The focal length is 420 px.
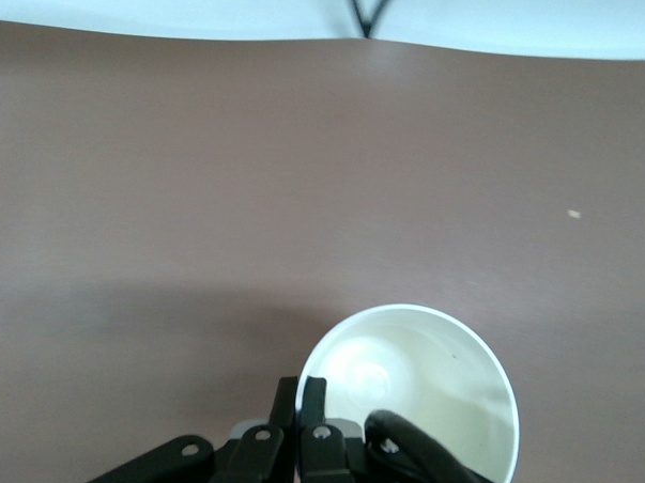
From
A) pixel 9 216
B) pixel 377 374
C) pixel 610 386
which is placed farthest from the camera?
pixel 9 216

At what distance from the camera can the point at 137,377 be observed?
260mm

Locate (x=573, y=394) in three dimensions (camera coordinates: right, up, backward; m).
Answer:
(0.156, -0.095, -0.251)

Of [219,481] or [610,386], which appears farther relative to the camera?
[610,386]

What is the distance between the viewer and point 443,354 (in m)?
0.17

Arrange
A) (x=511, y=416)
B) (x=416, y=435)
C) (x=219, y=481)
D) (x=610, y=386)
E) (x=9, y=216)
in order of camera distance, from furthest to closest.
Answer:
(x=9, y=216), (x=610, y=386), (x=511, y=416), (x=416, y=435), (x=219, y=481)

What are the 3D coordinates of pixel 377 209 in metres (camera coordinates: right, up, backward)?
(0.036, 0.021, -0.275)

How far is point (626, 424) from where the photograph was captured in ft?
0.81

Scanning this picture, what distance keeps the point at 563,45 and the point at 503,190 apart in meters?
0.12

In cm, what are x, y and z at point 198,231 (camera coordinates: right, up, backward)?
(-8.2, 0.7, -27.5)

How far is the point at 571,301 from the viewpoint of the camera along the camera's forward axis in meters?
0.26

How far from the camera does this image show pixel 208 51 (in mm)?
299

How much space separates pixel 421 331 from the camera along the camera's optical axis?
0.559 feet

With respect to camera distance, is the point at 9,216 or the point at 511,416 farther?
the point at 9,216

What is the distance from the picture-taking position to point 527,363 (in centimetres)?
25.5

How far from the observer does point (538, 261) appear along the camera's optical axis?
0.27m

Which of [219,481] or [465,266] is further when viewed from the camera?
[465,266]

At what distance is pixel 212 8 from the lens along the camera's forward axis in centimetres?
30.5

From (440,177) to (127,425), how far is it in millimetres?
256

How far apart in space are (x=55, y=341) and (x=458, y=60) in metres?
0.33

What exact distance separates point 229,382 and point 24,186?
0.19 metres

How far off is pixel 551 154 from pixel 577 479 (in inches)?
8.11

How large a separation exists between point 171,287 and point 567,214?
26.5cm
